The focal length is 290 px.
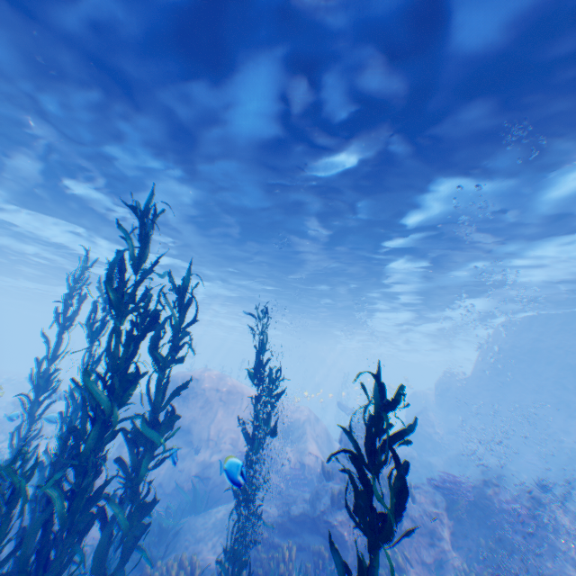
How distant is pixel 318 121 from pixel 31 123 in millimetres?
9544

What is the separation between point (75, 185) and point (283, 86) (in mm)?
11056

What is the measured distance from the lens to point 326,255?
16.3 m

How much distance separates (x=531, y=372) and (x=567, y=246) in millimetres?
13600

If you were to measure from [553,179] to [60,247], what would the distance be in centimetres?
2813

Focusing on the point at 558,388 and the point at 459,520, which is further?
the point at 558,388

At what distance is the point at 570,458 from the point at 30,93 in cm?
3123

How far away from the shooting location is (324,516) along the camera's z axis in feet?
29.7

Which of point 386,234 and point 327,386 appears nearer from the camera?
point 386,234

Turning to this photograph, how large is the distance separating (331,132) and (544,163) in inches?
243

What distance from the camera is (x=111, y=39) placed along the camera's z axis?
6629mm

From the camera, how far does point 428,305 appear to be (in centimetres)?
2277

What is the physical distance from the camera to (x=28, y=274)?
32000 mm

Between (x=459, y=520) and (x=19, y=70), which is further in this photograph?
(x=459, y=520)

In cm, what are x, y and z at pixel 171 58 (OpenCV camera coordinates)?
(-278, -548, 686)

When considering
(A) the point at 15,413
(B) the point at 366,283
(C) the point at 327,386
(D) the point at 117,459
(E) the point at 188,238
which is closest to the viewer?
(D) the point at 117,459

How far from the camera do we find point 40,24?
6.54 metres

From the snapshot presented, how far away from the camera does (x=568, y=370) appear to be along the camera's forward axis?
19.5 meters

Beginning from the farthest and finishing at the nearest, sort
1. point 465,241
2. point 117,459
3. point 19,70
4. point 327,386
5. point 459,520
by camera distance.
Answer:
point 327,386 > point 465,241 > point 459,520 > point 19,70 > point 117,459

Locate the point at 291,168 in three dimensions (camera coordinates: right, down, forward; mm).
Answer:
(109, -4118, 9945)

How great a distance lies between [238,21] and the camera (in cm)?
594

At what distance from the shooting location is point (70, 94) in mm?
8258

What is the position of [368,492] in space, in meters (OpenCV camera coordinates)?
(0.92, 2.33, 3.28)
